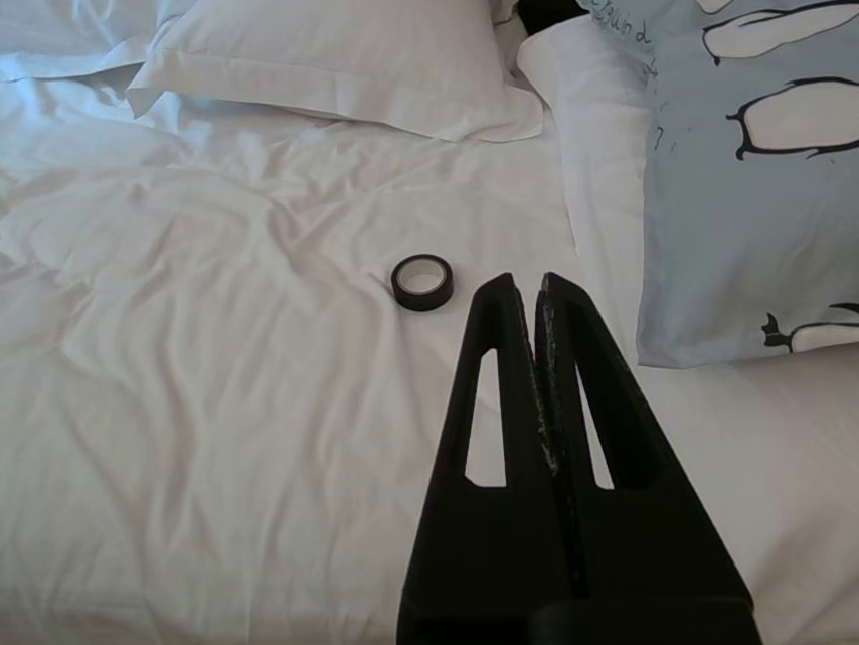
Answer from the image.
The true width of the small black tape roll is two inches.
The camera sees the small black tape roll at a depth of twenty-three inches.
